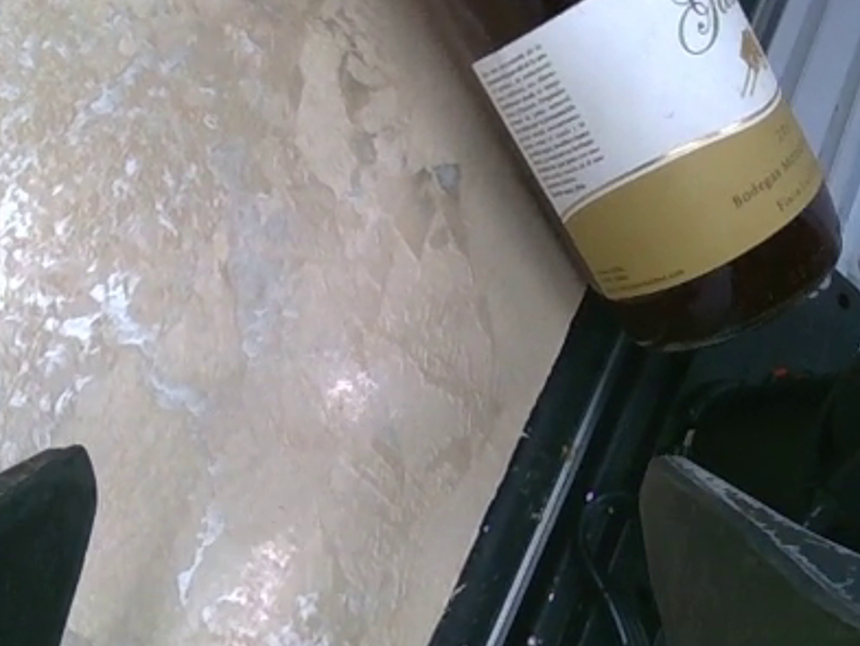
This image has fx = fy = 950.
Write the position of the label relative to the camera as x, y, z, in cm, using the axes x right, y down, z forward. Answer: (5.9, -5.9, 24.8)
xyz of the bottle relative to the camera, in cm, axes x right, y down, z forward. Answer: (4.9, -7.3, 24.5)
